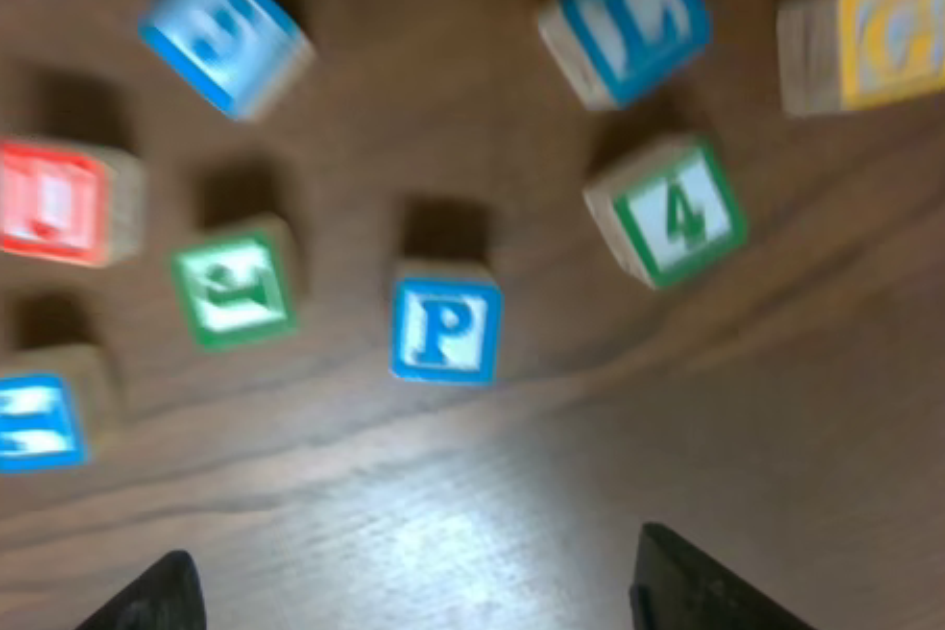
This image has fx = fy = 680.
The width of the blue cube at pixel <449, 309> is 3.1 cm.
